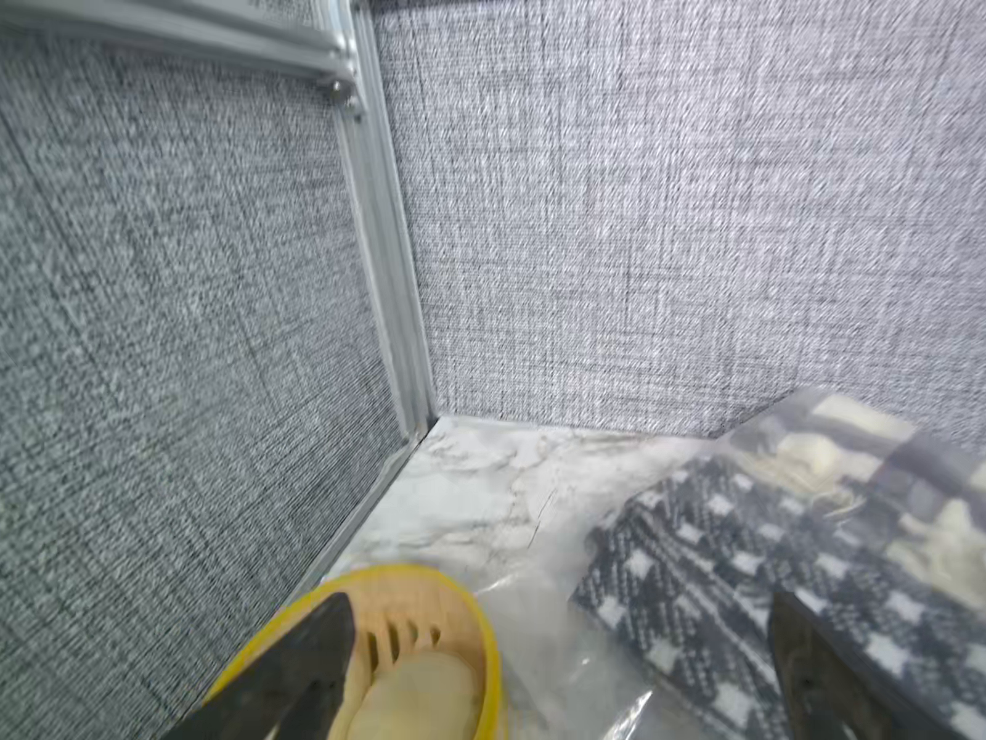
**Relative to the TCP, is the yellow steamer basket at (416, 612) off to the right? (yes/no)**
no

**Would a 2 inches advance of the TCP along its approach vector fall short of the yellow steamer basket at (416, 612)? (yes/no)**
yes

